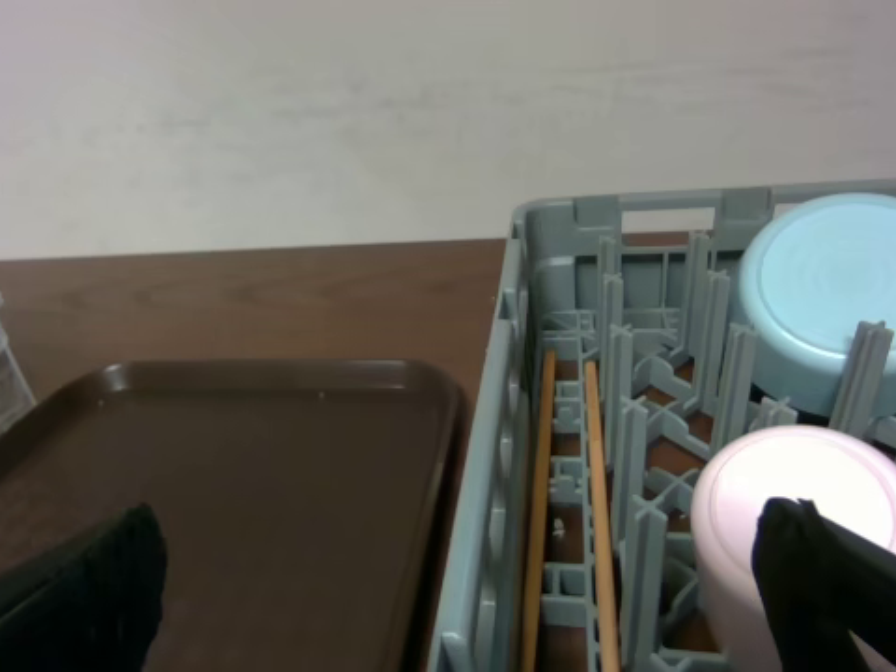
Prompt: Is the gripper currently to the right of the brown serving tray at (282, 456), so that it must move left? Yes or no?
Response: yes

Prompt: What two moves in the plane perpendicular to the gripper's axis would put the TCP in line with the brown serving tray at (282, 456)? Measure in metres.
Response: 0.101 m left, then 0.151 m down

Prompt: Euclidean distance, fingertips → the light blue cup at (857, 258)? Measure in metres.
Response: around 0.290 m

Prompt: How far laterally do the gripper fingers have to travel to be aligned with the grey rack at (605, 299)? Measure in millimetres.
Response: 101 mm right

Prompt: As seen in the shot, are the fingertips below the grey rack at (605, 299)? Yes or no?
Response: yes

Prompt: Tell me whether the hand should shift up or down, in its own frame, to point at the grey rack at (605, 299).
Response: down

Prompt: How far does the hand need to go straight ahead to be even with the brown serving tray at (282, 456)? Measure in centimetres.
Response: around 23.4 cm

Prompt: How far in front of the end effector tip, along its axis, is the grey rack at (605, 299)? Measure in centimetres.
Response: around 28.9 cm

